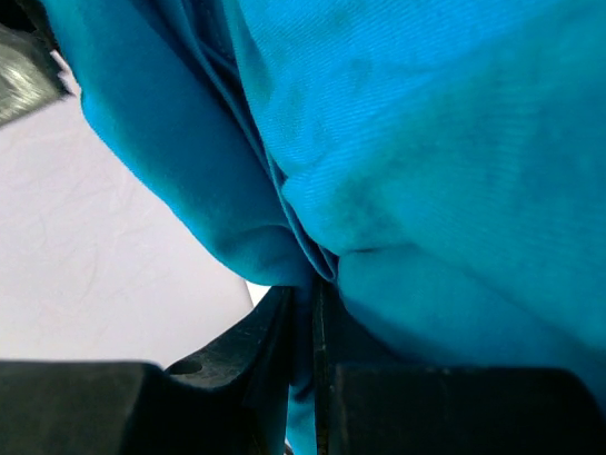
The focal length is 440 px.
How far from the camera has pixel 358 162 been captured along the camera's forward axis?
0.277ft

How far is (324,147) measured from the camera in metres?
0.097

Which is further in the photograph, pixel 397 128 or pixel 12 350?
pixel 12 350

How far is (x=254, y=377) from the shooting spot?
7.2cm

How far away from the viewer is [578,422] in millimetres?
30

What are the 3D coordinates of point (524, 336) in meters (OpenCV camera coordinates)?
(0.036, 0.018, 0.068)

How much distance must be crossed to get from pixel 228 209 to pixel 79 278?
455mm

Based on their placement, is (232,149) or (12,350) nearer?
(232,149)

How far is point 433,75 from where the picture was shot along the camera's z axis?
0.067 meters

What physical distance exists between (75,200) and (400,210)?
0.489 metres

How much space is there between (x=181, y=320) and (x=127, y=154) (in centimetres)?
47.5

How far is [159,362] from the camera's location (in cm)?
55.7

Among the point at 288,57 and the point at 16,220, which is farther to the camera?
the point at 16,220

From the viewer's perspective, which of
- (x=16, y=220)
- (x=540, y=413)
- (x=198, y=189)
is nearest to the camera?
(x=540, y=413)

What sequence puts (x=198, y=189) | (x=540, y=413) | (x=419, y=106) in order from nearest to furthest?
(x=540, y=413) → (x=419, y=106) → (x=198, y=189)

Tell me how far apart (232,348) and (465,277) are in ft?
0.152

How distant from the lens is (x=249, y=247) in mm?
127

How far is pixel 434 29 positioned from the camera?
0.215 feet

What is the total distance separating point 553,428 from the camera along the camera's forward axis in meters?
0.030

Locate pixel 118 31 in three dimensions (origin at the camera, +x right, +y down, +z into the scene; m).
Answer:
(-0.046, -0.049, 0.110)

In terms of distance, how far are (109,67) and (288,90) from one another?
0.149 ft

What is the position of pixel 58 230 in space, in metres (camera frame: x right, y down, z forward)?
(-0.269, 0.004, 0.490)

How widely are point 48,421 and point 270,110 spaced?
3.55 inches
